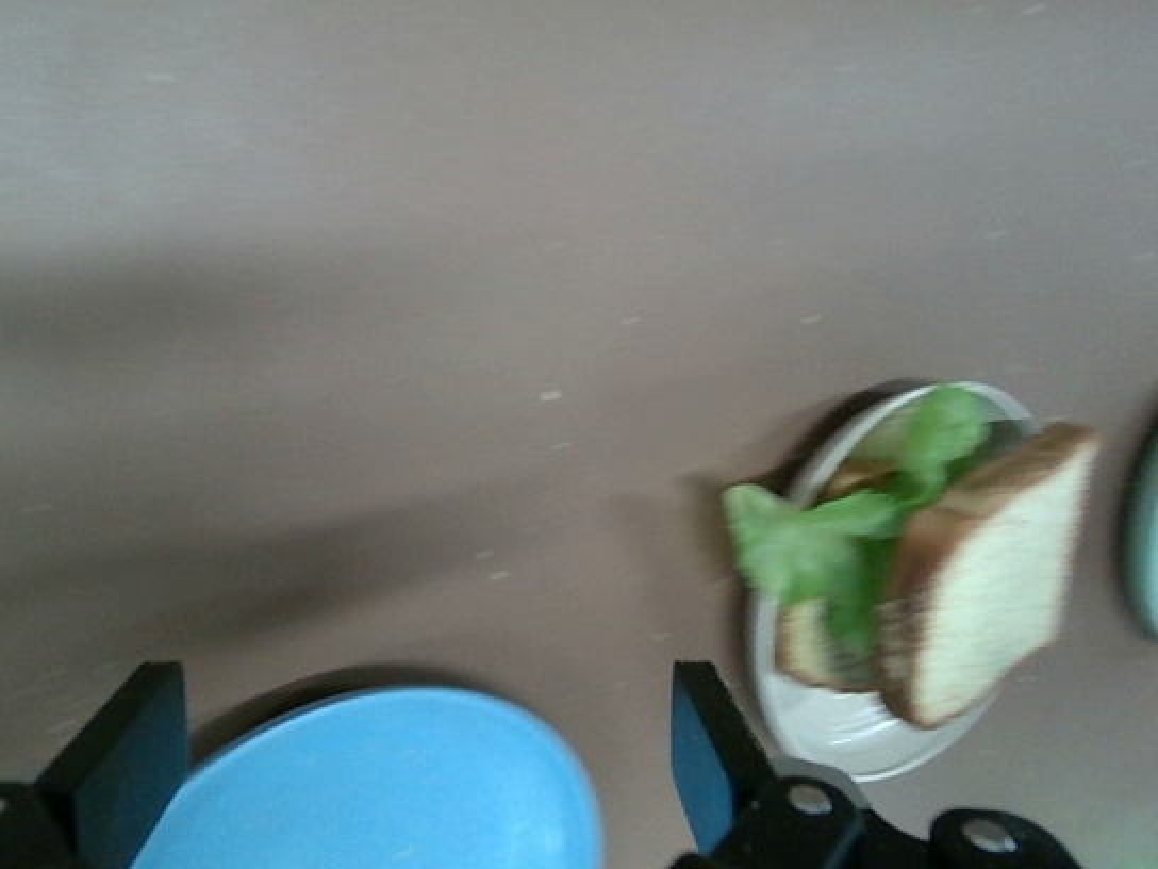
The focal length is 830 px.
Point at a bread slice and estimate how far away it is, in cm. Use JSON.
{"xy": [975, 591], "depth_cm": 33.7}
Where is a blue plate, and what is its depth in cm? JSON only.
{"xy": [407, 778], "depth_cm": 30.6}
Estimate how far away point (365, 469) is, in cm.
28.8
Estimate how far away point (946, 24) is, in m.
0.37
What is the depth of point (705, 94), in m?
0.32
